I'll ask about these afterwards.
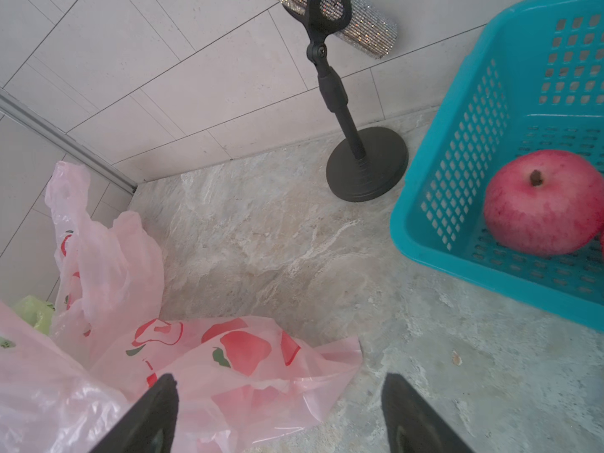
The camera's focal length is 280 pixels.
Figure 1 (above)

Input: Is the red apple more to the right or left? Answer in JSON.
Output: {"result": "right"}
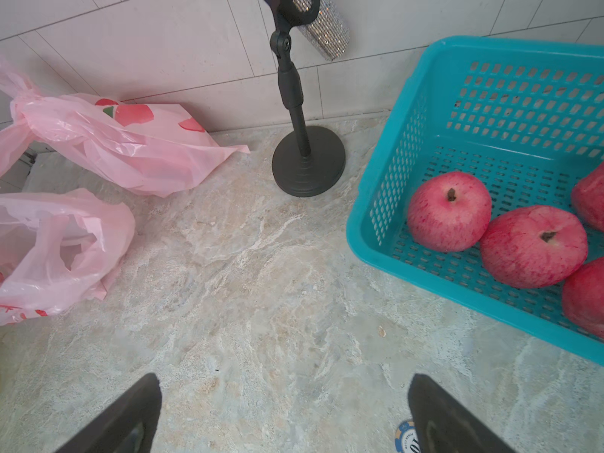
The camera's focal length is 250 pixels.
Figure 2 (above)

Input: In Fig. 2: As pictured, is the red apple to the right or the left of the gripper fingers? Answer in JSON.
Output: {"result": "right"}
